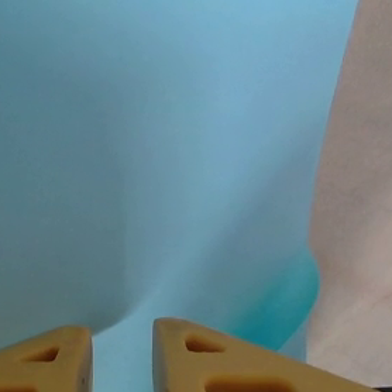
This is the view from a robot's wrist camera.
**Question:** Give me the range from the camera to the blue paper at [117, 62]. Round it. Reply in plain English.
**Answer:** The blue paper at [117, 62] is at a depth of 3in.

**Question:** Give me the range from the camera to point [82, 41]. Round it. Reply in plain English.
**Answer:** Point [82, 41] is at a depth of 3in.

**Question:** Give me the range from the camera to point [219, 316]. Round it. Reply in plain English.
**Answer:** Point [219, 316] is at a depth of 5in.

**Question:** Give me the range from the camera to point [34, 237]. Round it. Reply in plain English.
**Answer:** Point [34, 237] is at a depth of 3in.

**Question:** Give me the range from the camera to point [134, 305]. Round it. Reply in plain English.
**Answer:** Point [134, 305] is at a depth of 4in.

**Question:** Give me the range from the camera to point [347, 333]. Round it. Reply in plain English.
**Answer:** Point [347, 333] is at a depth of 9in.

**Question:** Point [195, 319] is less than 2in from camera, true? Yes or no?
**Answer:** No

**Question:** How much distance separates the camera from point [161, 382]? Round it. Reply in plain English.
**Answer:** The z-distance from the camera to point [161, 382] is 3in.

